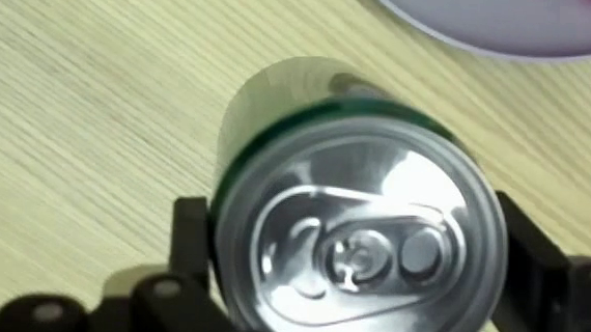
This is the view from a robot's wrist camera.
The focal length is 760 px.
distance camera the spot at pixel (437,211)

About 0.152 meters.

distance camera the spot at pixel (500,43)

About 0.380 meters.

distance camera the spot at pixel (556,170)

About 0.420 meters.

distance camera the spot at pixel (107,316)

About 0.122 meters.

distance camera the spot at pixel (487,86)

About 0.395 meters.

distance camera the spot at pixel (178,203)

About 0.156 meters.

